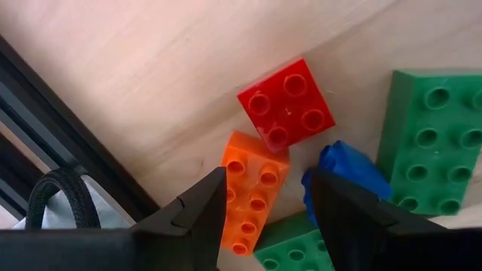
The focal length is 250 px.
Input: Someone faces the lens and wants the orange block seen at [234, 181]. Starting from the blue block seen at [346, 167], which way should they reach, their right or left?
Output: right
Input: If the blue block seen at [346, 167] gets towed away from the middle of the image, which side goes last, left or right?
Output: left
